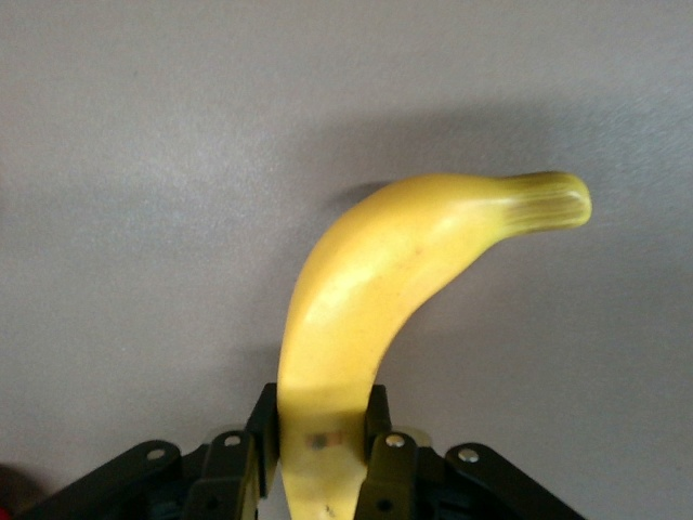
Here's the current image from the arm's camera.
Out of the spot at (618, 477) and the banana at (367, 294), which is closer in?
The banana at (367, 294).
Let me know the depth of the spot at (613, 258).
6.2 inches.
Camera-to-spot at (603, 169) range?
5.9 inches.
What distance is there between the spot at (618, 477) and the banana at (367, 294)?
5.6 inches.
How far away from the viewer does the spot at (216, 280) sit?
6.6 inches.
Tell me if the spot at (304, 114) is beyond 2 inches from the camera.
Yes.
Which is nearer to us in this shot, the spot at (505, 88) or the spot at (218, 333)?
The spot at (505, 88).
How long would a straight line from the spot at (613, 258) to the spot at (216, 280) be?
6.0 inches.
